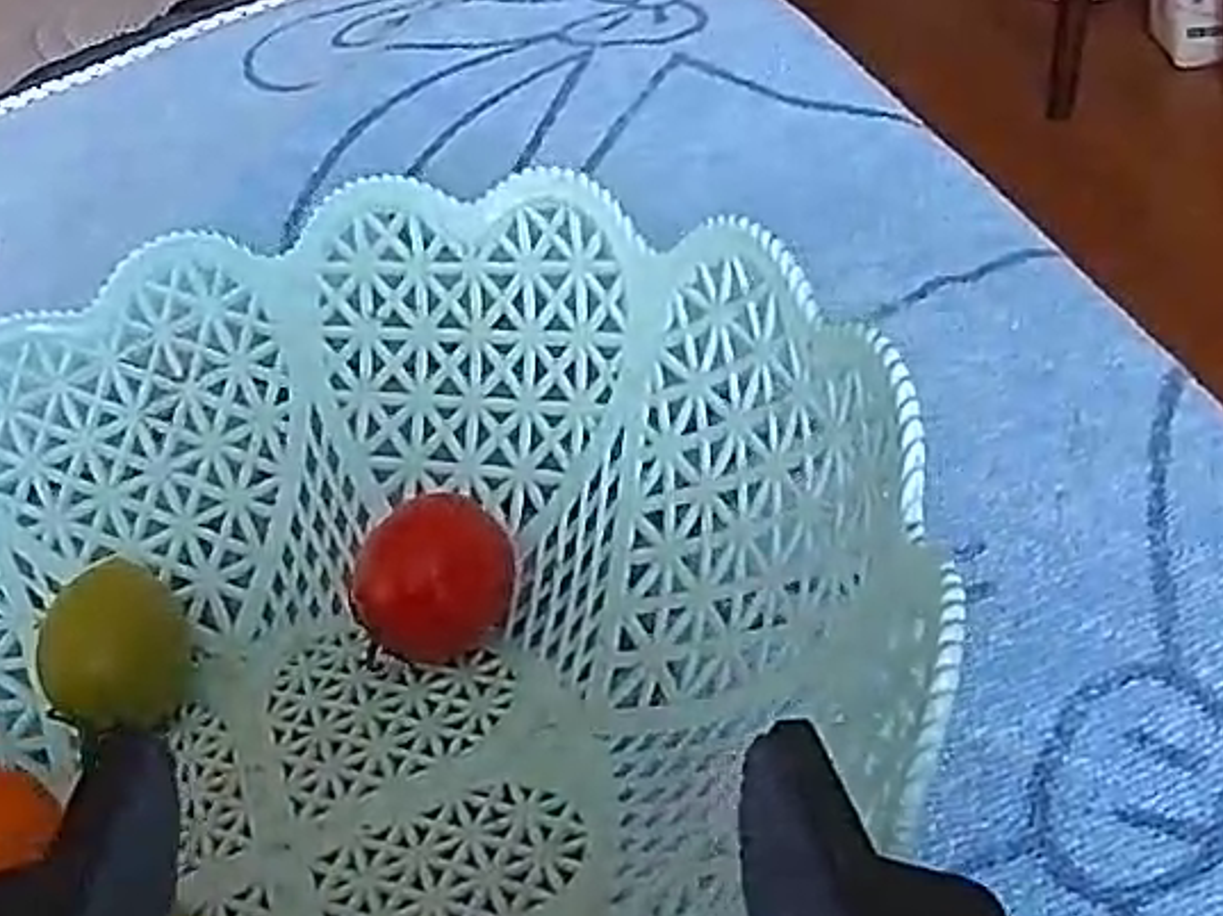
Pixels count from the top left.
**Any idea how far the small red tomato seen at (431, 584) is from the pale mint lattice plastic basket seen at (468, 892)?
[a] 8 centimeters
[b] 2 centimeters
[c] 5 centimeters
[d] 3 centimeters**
c

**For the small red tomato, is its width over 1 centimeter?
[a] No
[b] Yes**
b

